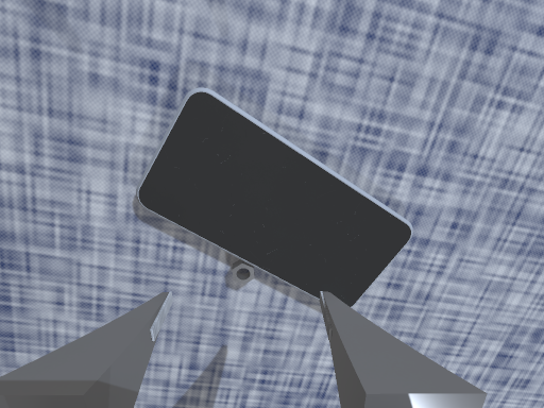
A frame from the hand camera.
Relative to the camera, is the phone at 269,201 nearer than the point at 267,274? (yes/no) yes
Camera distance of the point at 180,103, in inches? 6
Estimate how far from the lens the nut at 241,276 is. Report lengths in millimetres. 183
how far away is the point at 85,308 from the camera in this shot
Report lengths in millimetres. 187
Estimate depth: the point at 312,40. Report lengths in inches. 6
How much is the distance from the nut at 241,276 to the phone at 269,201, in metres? 0.05
